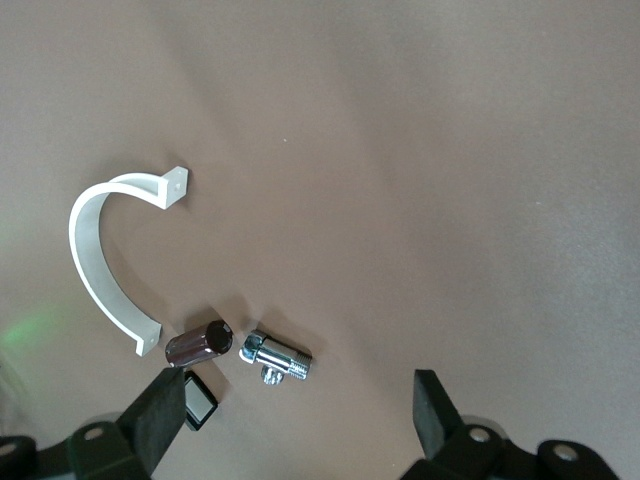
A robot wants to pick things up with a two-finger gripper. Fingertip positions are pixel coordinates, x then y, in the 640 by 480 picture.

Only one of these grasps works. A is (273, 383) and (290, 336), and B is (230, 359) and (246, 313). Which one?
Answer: A

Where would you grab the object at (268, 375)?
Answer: [[258, 315], [278, 389]]

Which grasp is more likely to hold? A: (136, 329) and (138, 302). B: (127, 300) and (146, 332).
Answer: A

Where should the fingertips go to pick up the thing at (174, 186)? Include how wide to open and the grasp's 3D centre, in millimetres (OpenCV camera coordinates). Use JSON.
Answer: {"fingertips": [[71, 192], [118, 223]], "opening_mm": 51, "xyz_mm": [-197, -32, 333]}

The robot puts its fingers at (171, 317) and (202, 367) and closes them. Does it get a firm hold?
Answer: Yes

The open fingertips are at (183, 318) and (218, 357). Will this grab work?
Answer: Yes

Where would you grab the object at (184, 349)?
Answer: [[197, 306], [229, 360]]

